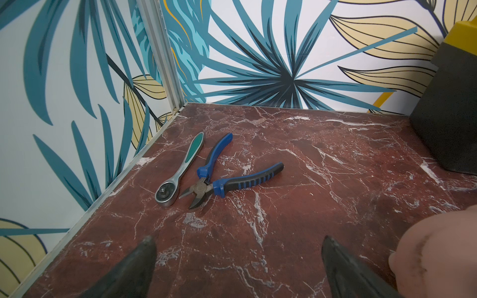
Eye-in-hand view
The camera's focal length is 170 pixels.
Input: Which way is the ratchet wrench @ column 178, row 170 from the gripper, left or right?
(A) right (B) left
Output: B
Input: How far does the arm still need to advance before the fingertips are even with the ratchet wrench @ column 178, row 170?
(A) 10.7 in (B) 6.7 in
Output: B
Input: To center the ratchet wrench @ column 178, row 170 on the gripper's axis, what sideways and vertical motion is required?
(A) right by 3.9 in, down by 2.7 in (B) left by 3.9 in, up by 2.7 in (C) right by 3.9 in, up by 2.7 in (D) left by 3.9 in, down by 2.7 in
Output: D
